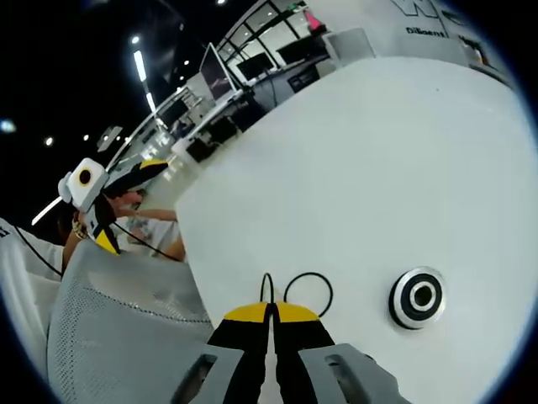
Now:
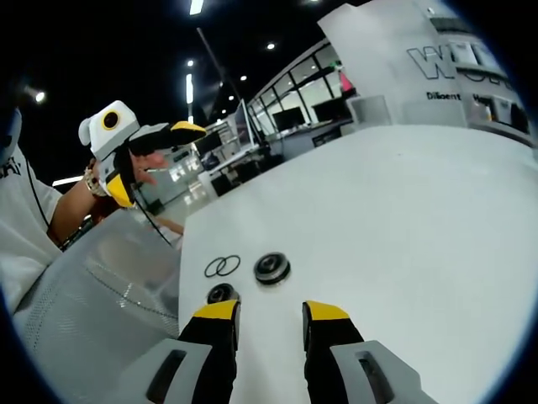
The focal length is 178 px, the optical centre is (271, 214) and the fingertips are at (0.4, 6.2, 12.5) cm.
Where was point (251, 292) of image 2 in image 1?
[401, 350]
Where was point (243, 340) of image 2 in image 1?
out of view
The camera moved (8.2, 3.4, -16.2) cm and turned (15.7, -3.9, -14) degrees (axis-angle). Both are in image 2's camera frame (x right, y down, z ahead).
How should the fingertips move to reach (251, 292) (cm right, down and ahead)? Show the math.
Same point in image 1: (401, 350)
Lens distortion: too large to triangulate
Depth by eye ~ 19.6 cm
Right of the camera ~ -2.3 cm
Down from the camera ~ 9.2 cm
From the fingertips = (right, down, depth) - fingertips = (-2.3, 9.2, 19.6) - (0.4, 6.2, 12.5) = (-2.7, 3.0, 7.1) cm
Between the fingers? no
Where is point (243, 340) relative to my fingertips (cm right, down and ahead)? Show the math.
Same point in image 1: out of view, so can't triangulate
Depth by eye ~ 14.0 cm
Right of the camera ~ -2.7 cm
Down from the camera ~ 12.2 cm
From the fingertips = (right, down, depth) - fingertips = (-2.7, 12.2, 14.0) - (0.4, 6.2, 12.5) = (-3.1, 6.0, 1.5) cm
Between the fingers? no
